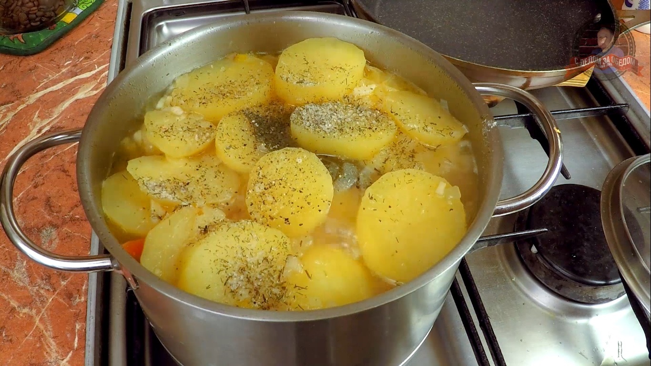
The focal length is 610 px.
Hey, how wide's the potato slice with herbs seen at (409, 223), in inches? About 2.4 inches.
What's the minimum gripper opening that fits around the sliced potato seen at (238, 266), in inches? About 2.3 inches.
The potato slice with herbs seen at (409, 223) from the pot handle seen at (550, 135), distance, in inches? About 4.0 inches.
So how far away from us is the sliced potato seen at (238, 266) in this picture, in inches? About 13.4 inches.
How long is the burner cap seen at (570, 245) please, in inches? About 3.1 inches.
